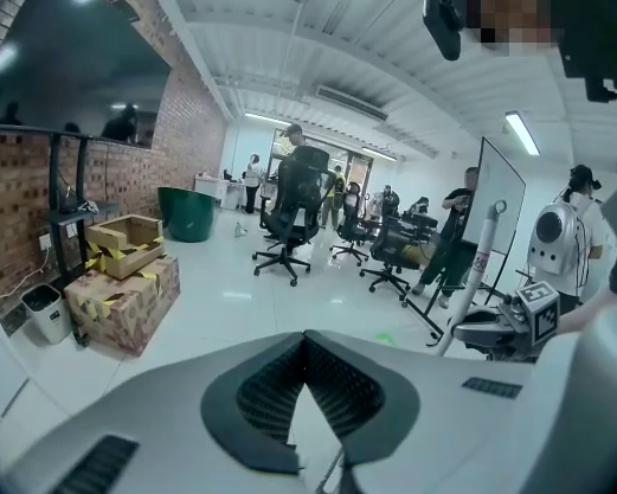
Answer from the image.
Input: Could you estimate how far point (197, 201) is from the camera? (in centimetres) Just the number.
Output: 199.7
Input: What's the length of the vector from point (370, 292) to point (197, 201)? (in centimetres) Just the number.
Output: 245.9
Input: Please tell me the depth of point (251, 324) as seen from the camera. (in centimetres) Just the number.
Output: 126.1
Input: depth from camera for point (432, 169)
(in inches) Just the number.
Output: 181.3
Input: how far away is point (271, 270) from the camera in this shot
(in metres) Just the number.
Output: 2.139
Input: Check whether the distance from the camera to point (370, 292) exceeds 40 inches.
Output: yep
